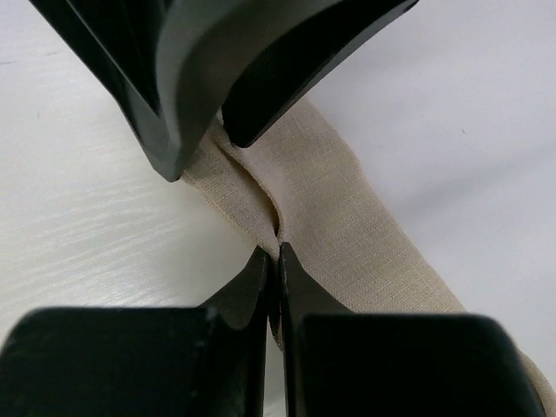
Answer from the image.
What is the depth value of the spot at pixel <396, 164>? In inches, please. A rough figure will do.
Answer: About 8 inches.
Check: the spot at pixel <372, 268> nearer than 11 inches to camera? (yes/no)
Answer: Yes.
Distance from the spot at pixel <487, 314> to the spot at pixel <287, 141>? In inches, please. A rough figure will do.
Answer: About 6 inches.
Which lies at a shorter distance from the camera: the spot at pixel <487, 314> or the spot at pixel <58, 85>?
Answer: The spot at pixel <58, 85>.
